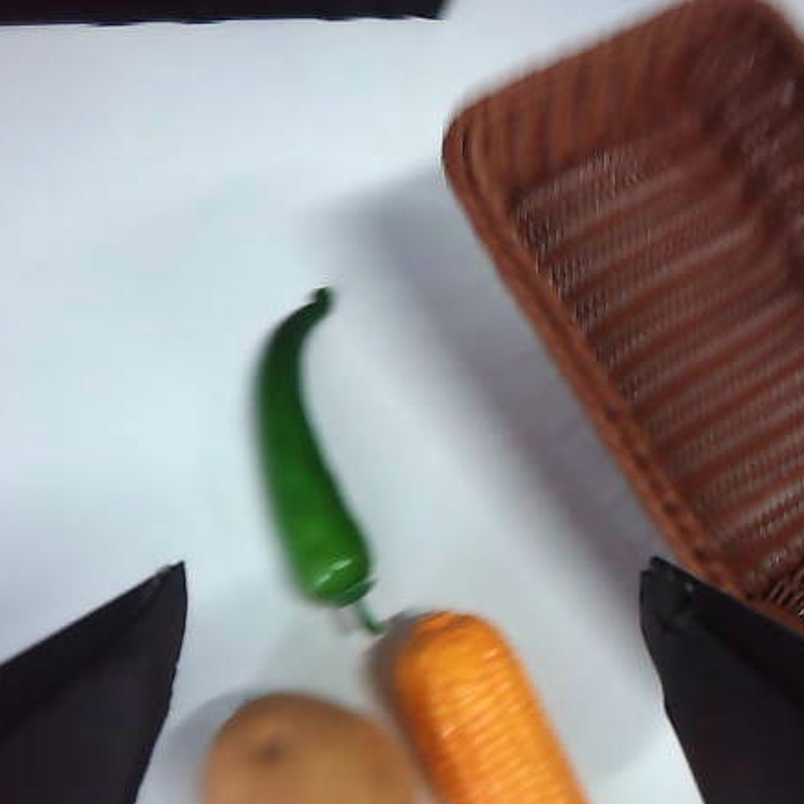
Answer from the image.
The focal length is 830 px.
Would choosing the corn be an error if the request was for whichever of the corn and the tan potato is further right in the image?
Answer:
No.
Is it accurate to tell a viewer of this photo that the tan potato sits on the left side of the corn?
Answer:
Yes.
